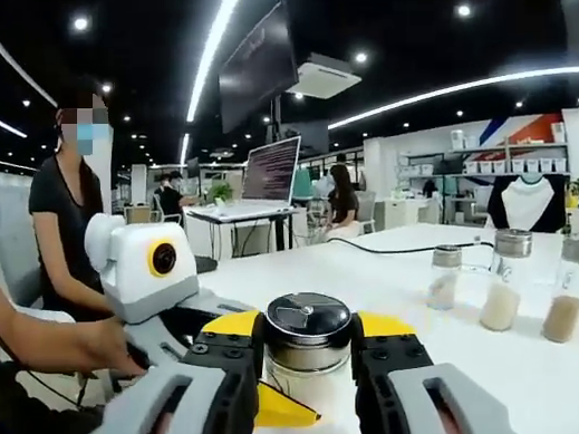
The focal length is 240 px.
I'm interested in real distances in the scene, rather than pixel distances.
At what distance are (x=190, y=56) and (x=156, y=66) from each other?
0.603 m

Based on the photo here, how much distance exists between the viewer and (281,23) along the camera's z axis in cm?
56.2

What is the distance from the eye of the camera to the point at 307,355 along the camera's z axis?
9.5 centimetres

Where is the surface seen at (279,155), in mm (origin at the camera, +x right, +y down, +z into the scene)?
(-38, -219, 822)

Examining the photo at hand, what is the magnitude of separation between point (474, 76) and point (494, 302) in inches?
171.69

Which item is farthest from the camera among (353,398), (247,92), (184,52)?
(184,52)

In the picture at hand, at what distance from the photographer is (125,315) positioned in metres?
0.116

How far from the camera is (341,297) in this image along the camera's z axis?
36.1 centimetres

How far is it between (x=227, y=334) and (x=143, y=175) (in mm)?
7044

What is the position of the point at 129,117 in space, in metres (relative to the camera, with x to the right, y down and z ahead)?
(-3.642, -2.153, 4.054)

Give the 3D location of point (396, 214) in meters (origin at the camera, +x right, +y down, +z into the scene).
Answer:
(1.565, -0.024, 3.206)

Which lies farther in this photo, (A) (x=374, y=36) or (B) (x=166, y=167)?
(B) (x=166, y=167)

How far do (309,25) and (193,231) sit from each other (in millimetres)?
2610

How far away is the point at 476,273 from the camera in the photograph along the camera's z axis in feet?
1.160

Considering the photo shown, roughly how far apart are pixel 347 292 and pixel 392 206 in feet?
10.557

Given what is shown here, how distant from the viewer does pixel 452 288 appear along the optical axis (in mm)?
258

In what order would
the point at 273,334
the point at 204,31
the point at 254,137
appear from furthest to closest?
1. the point at 254,137
2. the point at 204,31
3. the point at 273,334

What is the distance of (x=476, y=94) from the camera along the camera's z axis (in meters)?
3.000

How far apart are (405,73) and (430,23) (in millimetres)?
1276

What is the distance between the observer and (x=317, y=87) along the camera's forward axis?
3076mm

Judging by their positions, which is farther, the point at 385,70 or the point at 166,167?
the point at 166,167

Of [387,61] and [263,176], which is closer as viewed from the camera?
[263,176]

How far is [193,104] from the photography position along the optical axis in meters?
3.513
